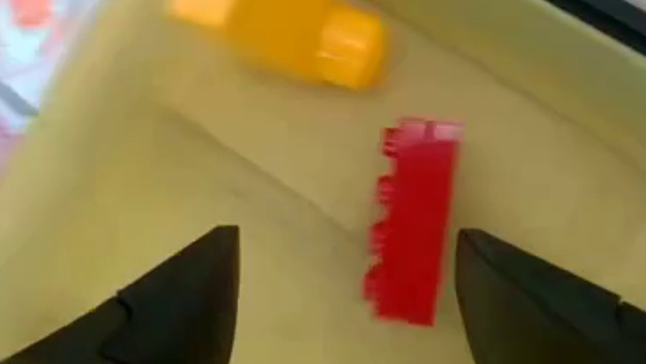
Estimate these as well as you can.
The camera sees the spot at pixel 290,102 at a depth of 21.9 centimetres.
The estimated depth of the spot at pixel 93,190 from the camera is 22.0 centimetres.
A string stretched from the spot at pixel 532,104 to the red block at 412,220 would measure 6.3 centimetres.
